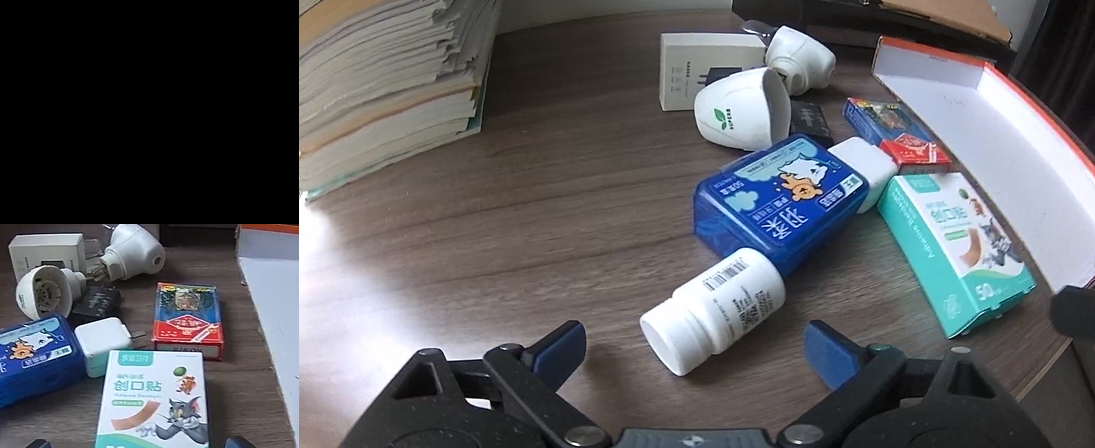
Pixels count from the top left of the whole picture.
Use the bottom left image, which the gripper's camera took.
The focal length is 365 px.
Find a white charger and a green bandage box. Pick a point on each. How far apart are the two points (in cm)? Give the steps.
White charger: pixel (102, 339), depth ≈ 28.5 cm
Green bandage box: pixel (154, 415), depth ≈ 22.9 cm
Difference across the image ≈ 6.3 cm
Depth difference = 28.5 - 22.9 = 5.6 cm
Straight-line distance = sqrt(difference across the image^2 + depth difference^2) = sqrt(6.3^2 + 5.6^2) = 8.4 cm
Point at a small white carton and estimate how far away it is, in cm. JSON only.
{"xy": [44, 252], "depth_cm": 35.0}
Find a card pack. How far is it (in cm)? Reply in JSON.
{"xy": [188, 320], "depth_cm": 31.3}
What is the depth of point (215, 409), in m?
0.267
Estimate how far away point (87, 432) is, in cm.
25.6
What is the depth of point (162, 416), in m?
0.228
